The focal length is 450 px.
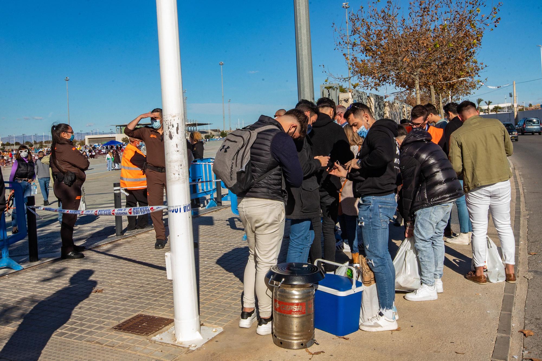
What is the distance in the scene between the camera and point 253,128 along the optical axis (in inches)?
153

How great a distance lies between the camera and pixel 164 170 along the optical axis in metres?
7.58

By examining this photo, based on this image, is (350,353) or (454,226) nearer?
(350,353)

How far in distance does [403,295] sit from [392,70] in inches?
617

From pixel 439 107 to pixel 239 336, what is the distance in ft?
116

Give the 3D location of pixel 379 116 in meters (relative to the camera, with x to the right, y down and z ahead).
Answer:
(4.11, -2.42, 17.09)

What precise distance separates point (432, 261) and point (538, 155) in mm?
22537

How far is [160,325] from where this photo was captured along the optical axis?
423 centimetres

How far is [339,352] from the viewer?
364cm

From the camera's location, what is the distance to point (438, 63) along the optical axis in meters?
19.5

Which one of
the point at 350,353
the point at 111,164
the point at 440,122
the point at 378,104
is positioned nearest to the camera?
the point at 350,353

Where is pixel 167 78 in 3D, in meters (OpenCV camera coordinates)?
(-0.85, -0.84, 3.72)

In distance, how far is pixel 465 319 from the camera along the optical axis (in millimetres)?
4219

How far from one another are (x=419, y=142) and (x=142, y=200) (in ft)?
20.0

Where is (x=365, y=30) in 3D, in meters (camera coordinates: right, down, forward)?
(3.88, -6.13, 18.44)

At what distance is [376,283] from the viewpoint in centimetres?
408

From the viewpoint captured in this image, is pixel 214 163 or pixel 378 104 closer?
pixel 214 163

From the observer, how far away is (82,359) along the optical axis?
362 centimetres

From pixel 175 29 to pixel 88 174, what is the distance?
91.3 ft

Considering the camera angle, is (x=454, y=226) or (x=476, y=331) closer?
(x=476, y=331)

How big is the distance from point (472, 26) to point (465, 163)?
15.2 meters

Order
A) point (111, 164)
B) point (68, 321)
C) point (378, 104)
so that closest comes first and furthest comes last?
point (68, 321) < point (378, 104) < point (111, 164)

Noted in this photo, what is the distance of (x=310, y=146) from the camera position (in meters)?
5.07
